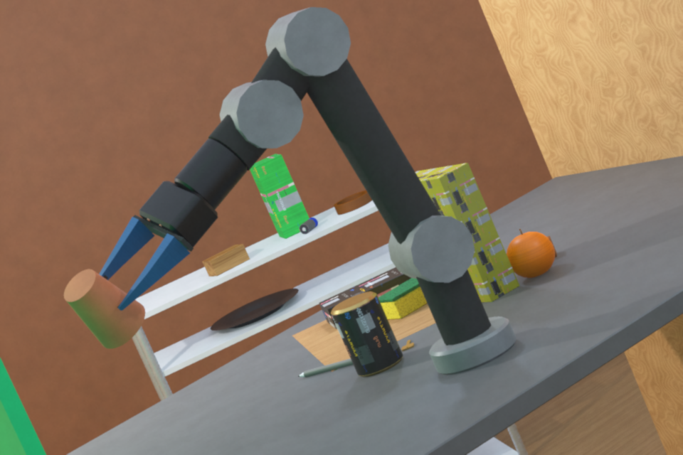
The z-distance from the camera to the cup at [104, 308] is 7.7 feet.
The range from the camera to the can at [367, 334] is 8.7 feet.
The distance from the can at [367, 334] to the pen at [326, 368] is 0.6 feet.
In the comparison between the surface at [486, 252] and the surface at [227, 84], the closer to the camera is the surface at [486, 252].
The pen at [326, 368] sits 9.3 feet from the camera.
